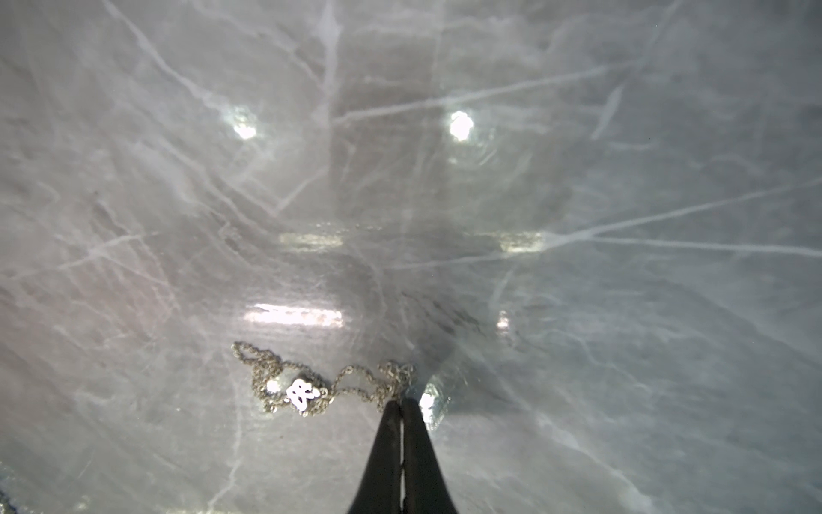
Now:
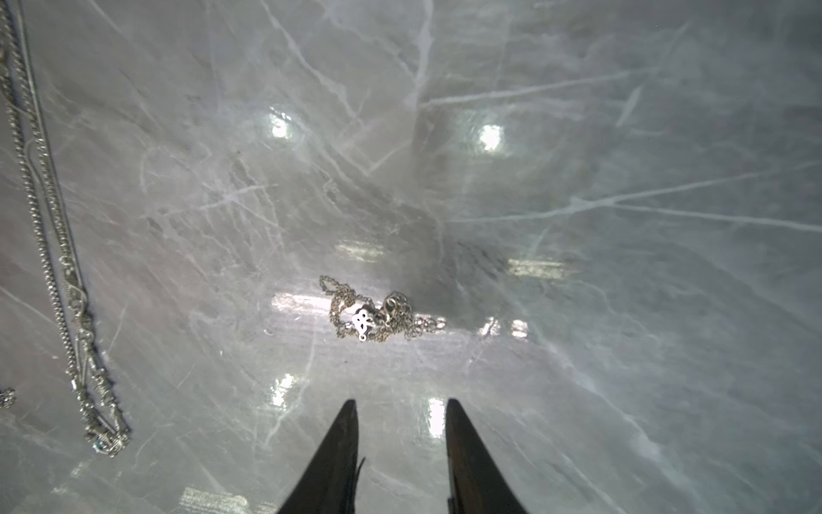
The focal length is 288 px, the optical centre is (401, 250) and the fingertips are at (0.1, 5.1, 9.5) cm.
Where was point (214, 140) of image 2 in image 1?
[58, 178]
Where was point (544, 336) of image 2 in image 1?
[516, 393]
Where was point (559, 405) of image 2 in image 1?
[538, 465]
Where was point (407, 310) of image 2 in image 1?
[351, 376]
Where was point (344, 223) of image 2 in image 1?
[254, 277]
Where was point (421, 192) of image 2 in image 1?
[348, 235]
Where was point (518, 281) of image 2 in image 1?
[480, 334]
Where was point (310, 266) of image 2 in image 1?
[218, 331]
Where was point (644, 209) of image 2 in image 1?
[630, 241]
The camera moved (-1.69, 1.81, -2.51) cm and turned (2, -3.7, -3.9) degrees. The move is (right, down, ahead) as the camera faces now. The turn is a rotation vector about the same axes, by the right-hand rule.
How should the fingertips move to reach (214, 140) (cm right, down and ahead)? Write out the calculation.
Same point in image 1: (58, 178)
Lens distortion: small
Without the rotation = (58, 178) rotated by (-2, 3.7, 3.9) degrees = (107, 172)
Shift in x = 107 - 214 = -107 px
Pixels from centre = 107 - 401 = -294 px
Depth = (focal length · move right - pixels from centre · move ahead) / shift = (288 · (-1.69) - (-294) · (-2.51)) / (-107) = (-486.72 - 737.94) / (-107) = -1224.66 / (-107) = 11.4 cm
Right of the camera ≈ -7.4 cm
Down from the camera ≈ -4.1 cm
From the fingertips = (right, down, depth) - fingertips = (-7.4, -4.1, 11.4) - (0.1, 5.1, 9.5) = (-7.5, -9.2, 1.9) cm
Between the fingers? no
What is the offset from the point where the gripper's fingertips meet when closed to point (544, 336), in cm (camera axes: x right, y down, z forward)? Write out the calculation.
Same point in image 1: (516, 393)
Lens distortion: small
Without the rotation = (516, 393) rotated by (-2, 3.7, 3.9) degrees = (530, 419)
Shift in y = 419 - 336 = 83 px
Pixels from centre = 419 - 250 = 169 px
Depth = (focal length · move down - pixels from centre · move ahead) / shift = (288 · 1.81 - 169 · (-2.51)) / 83 = (521.28 - (-424.19)) / 83 = 945.47 / 83 = 11.4 cm
Right of the camera ≈ 5.7 cm
Down from the camera ≈ 3.2 cm
From the fingertips = (right, down, depth) - fingertips = (5.7, 3.2, 11.4) - (0.1, 5.1, 9.5) = (5.6, -1.9, 1.9) cm
Between the fingers? no
